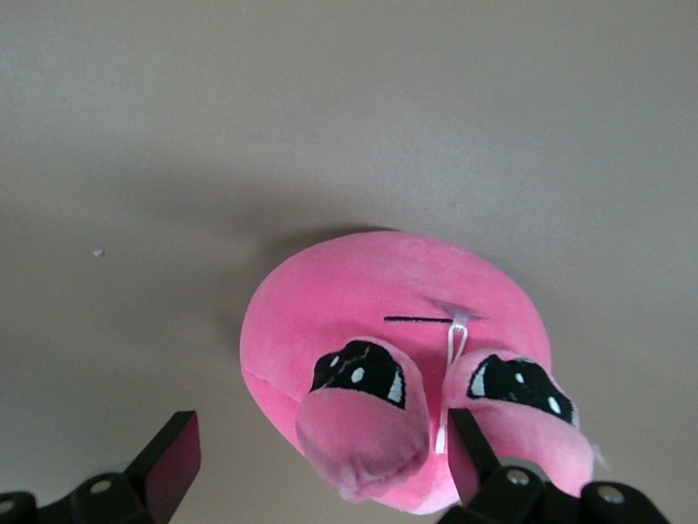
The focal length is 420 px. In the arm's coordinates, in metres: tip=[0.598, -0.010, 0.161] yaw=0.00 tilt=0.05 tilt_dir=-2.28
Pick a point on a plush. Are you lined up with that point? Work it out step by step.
Plush: at (376, 332)
Spot straight below the gripper: (323, 417)
Gap right in the image ≈ 0.022 m
Gap up in the image ≈ 0.023 m
Image right, in the arm's axes = (cos(yaw), sin(yaw)) = (cos(0.00), sin(0.00)) = (1.000, 0.000)
Image up, in the arm's axes = (-sin(yaw), cos(yaw)) = (0.000, 1.000)
Move = gap right × image right + gap up × image up = 0.022 × (1.000, 0.000) + 0.023 × (0.000, 1.000) = (0.022, 0.023) m
New position = tip + move = (0.598, -0.010) + (0.022, 0.023) = (0.620, 0.013) m
Length of the move = √(0.022² + 0.023²) = 0.032 m
Lined up (within 0.02 m)? 0.032 ≥ 0.02, so no
